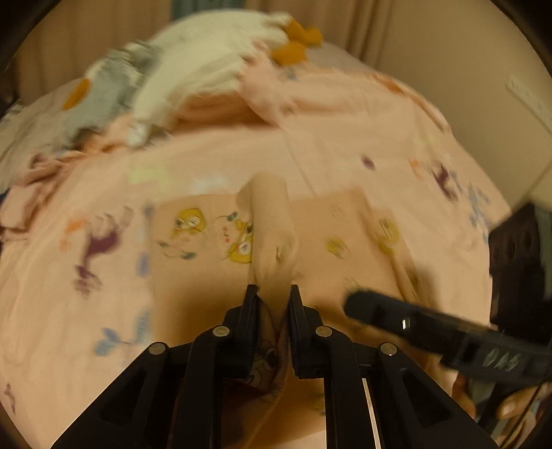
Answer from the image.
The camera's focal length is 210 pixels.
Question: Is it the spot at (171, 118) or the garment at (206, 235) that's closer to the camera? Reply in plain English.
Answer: When the spot at (171, 118) and the garment at (206, 235) are compared by distance to the camera, the closer is the garment at (206, 235).

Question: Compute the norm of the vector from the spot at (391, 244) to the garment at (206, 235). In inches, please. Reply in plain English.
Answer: A string stretched from the spot at (391, 244) to the garment at (206, 235) would measure 7.8 inches.

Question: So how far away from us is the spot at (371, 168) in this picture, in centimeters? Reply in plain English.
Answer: The camera is separated from the spot at (371, 168) by 30.4 centimeters.

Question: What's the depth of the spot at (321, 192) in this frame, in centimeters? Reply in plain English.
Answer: The spot at (321, 192) has a depth from the camera of 26.4 centimeters.

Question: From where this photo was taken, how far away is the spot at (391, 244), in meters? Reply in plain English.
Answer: The range from the camera to the spot at (391, 244) is 0.215 meters.

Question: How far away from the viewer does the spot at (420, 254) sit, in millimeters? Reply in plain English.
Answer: The camera is separated from the spot at (420, 254) by 223 millimeters.

